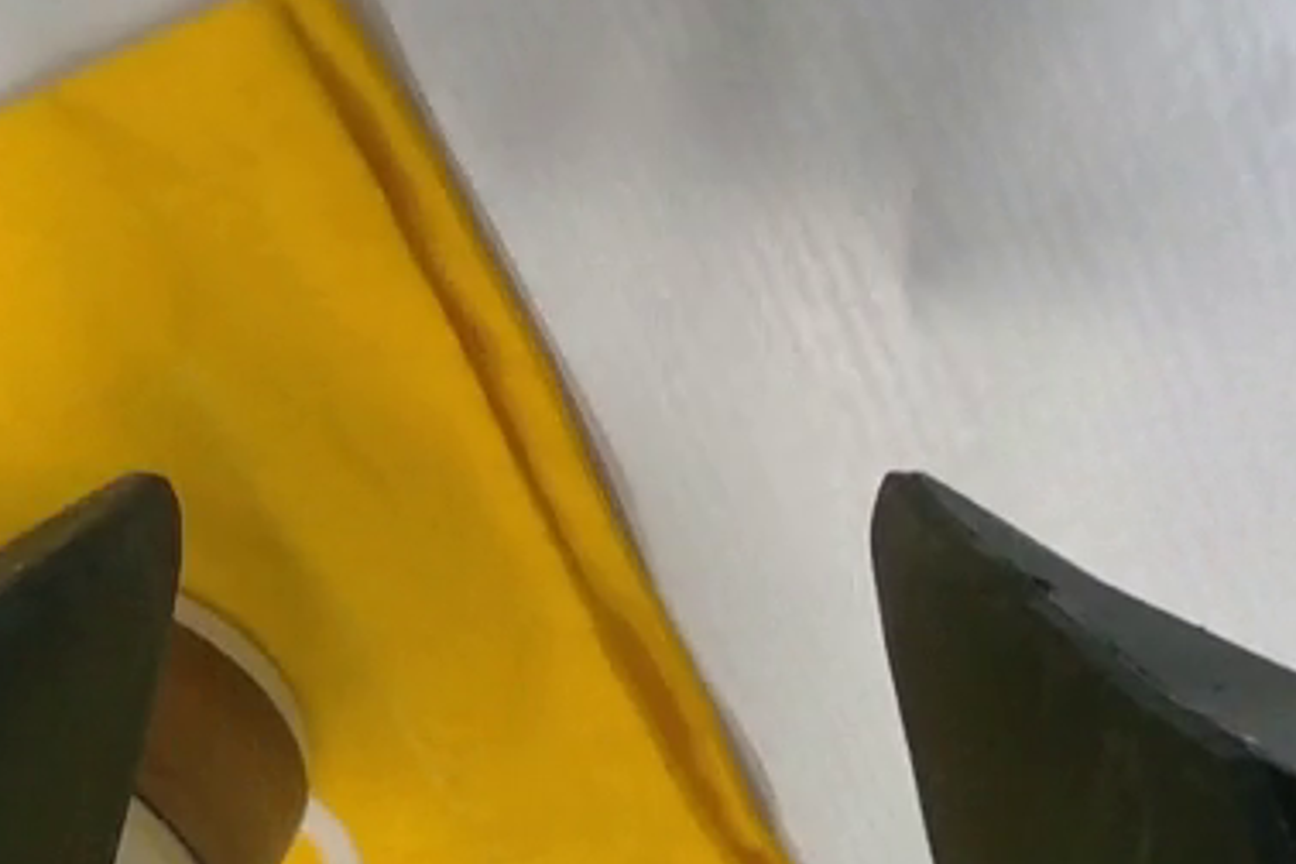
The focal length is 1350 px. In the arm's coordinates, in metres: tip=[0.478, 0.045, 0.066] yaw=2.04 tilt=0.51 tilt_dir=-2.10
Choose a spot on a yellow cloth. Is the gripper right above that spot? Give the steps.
Yellow cloth: at (200, 265)
Where the gripper would land: (613, 330)
Offset right in the image ≈ -0.062 m
Offset up in the image ≈ 0.002 m
Image right, in the arm's axes = (cos(yaw), sin(yaw)) = (cos(2.04), sin(2.04)) = (-0.452, 0.892)
Image up, in the arm's axes = (-sin(yaw), cos(yaw)) = (-0.892, -0.452)
Move = offset right × image right + offset up × image up = -0.062 × (-0.452, 0.892) + 0.002 × (-0.892, -0.452) = (0.026, -0.056) m
New position = tip + move = (0.478, 0.045) + (0.026, -0.056) = (0.504, -0.011) m
Distance to move = √(0.026² + (-0.056)²) = 0.062 m
Lined up (within 0.02 m)? 0.062 ≥ 0.02, so no
